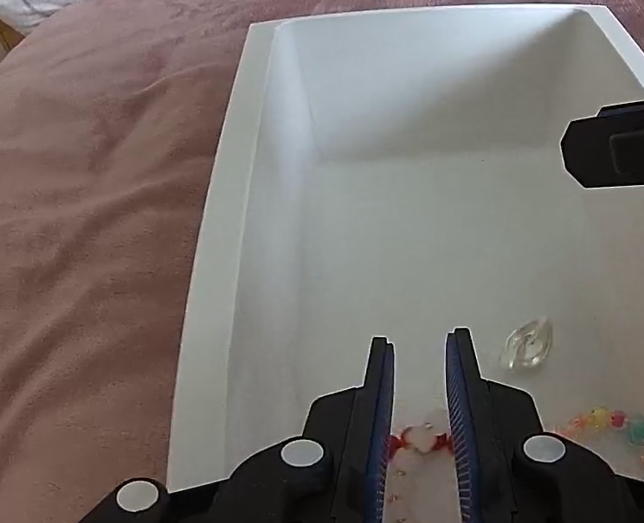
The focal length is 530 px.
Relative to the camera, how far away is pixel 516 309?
237 millimetres

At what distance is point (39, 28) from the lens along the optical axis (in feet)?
1.553

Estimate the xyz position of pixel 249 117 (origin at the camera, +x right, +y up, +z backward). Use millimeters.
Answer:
(-28, 53, -195)

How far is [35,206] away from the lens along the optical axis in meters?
0.305

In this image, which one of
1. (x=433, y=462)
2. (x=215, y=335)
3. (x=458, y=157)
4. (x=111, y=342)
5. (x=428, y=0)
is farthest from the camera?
(x=428, y=0)

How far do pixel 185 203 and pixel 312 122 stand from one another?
84mm

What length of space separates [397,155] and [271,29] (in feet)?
0.355

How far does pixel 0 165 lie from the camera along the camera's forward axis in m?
0.327

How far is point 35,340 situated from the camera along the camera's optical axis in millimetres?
250

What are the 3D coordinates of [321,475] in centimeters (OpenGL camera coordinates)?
(-0.1, -3.2, -7.5)

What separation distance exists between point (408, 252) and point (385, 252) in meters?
0.012

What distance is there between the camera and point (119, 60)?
395mm

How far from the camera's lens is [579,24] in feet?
0.740

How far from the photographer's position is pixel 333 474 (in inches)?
3.04

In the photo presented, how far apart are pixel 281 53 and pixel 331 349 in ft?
0.463

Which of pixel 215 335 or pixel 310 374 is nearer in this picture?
pixel 215 335

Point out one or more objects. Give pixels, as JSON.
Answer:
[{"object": "white rectangular tray", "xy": [268, 140]}, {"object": "pastel bead bracelet", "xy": [615, 425]}]

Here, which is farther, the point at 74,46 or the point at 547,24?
the point at 74,46
